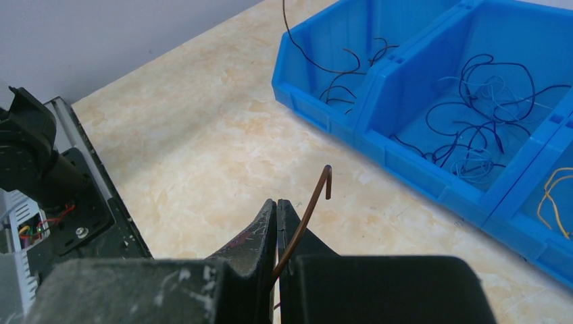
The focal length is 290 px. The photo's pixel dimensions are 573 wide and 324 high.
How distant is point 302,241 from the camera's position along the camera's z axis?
8.9 centimetres

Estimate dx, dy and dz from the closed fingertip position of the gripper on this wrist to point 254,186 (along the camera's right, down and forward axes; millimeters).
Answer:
(-37, 8, 227)

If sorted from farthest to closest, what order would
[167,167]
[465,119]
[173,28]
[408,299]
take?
[173,28]
[167,167]
[465,119]
[408,299]

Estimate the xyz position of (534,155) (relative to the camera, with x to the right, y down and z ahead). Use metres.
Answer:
(0.187, -0.006, 0.217)

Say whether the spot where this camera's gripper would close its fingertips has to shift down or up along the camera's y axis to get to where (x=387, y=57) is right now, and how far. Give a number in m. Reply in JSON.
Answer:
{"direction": "up", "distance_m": 0.134}

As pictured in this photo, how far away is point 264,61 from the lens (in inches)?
21.94

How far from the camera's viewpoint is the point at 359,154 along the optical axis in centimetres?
37.8

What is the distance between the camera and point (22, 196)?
1.414 feet

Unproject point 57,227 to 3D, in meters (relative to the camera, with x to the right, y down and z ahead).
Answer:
(-0.298, 0.082, 0.374)

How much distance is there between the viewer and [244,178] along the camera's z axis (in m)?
0.387

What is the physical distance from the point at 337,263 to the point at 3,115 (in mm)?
404

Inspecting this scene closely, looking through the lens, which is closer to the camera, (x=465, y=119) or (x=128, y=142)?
(x=465, y=119)

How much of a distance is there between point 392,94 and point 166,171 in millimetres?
318

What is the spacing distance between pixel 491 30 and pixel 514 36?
26 millimetres

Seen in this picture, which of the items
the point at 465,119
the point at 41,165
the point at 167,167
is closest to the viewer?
the point at 41,165

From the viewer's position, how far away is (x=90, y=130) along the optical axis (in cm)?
51.6

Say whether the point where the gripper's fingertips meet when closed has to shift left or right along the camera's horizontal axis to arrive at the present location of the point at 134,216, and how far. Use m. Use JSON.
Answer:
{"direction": "left", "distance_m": 0.195}

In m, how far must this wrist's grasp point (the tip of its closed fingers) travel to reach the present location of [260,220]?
0.040

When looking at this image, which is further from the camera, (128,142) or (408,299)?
(128,142)

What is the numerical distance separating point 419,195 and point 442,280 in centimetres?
32.3

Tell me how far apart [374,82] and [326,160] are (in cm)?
12.0

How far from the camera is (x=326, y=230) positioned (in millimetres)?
320

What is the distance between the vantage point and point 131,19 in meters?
0.620

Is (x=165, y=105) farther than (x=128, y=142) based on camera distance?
Yes

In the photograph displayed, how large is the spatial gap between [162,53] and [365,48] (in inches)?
18.95

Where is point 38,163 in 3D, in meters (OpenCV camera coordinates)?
(-0.289, 0.000, 0.335)

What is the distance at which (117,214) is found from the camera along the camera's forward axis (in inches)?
15.12
